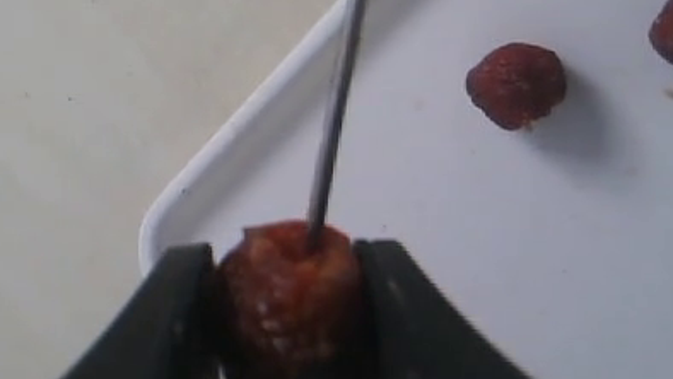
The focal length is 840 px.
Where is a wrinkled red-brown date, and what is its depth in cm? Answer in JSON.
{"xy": [291, 333], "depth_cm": 9.9}
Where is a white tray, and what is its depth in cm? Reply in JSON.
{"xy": [627, 243], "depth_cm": 26.4}
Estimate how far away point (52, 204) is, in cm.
35.0
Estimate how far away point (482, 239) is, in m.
0.281
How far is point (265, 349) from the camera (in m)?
0.100
